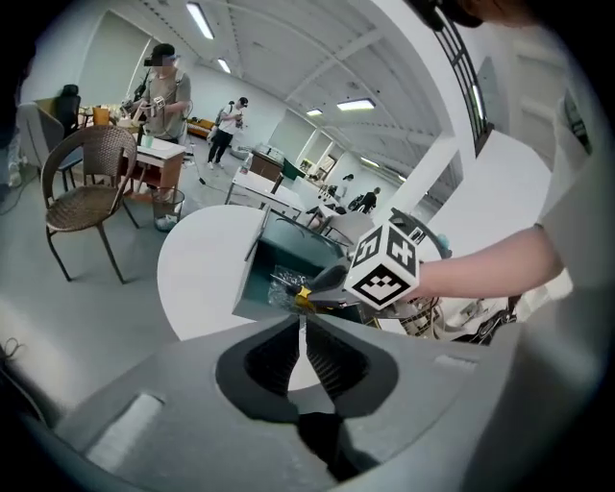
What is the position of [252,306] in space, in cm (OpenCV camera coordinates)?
(-8.0, 9.7, 20.4)

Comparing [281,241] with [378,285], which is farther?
[281,241]

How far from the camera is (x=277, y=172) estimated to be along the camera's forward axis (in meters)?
3.144

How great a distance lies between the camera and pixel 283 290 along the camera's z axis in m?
0.286

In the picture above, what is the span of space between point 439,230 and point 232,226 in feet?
9.195

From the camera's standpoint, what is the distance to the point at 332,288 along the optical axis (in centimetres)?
24.4

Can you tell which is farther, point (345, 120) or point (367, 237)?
point (345, 120)

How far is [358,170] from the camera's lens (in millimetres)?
5130

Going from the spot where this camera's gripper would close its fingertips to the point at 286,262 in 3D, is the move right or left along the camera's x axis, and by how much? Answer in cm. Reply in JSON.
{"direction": "left", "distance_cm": 4.7}

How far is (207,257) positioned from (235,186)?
101.4cm

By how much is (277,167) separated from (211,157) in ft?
5.100

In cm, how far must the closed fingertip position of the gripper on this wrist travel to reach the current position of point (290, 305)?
17.9

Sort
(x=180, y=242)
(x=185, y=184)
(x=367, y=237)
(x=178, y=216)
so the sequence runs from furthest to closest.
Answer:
(x=185, y=184) → (x=178, y=216) → (x=180, y=242) → (x=367, y=237)

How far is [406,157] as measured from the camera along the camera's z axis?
3.163 metres

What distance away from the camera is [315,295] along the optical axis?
10.40 inches

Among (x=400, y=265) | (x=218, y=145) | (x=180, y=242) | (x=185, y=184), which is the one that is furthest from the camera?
(x=218, y=145)

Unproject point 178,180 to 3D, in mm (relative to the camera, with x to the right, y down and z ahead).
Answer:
(-1272, -634, 1120)

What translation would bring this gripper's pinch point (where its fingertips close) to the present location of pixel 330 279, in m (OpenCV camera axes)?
(0.044, 0.021, 0.179)

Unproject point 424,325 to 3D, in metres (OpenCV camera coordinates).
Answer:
(0.981, 0.676, 0.893)

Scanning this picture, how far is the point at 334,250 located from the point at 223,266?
0.304 m

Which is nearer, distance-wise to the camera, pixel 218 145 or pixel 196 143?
pixel 218 145

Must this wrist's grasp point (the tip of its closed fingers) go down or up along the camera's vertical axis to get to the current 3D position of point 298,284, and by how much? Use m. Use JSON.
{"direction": "down", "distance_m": 0.038}

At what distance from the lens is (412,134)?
81.88 inches

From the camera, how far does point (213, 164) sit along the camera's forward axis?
9.505ft

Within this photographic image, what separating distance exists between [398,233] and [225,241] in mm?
332

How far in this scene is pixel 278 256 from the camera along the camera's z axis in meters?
0.302

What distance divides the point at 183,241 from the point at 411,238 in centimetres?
146.7
